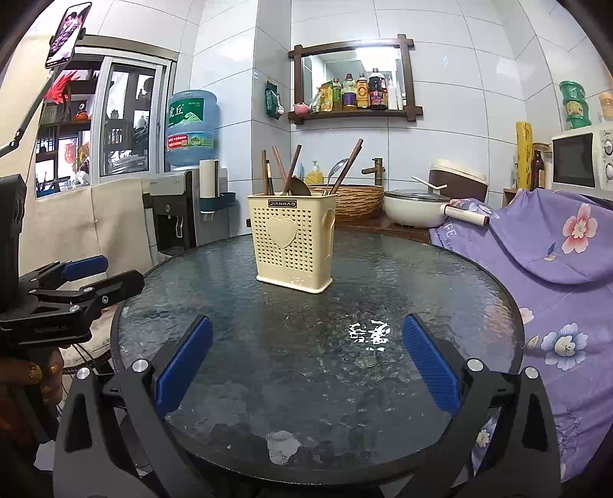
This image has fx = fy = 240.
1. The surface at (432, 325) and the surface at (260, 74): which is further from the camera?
The surface at (260, 74)
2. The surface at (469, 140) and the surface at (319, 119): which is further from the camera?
The surface at (319, 119)
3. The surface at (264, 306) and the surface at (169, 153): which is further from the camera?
The surface at (169, 153)
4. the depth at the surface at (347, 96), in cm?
107.4 cm
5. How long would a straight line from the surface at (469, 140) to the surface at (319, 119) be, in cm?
88.1 cm
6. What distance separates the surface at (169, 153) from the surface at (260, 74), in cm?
61.5 cm
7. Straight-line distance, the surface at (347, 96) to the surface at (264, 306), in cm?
119.5 cm
